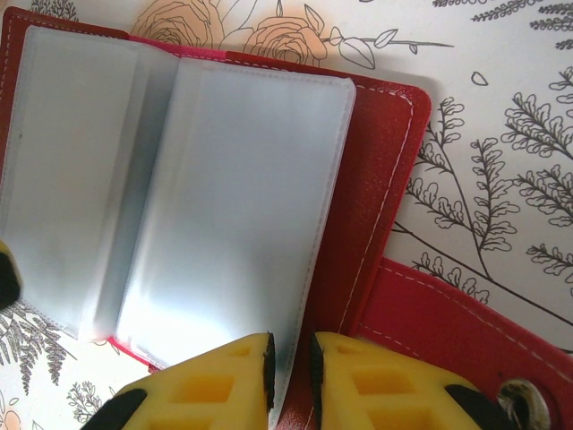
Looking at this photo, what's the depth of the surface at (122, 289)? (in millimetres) about 114mm
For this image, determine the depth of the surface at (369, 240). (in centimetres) about 9cm
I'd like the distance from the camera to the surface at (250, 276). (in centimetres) about 9cm
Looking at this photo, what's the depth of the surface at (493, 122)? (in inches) about 3in
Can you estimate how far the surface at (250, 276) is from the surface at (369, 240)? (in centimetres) about 3cm
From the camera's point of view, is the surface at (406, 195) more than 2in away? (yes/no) yes
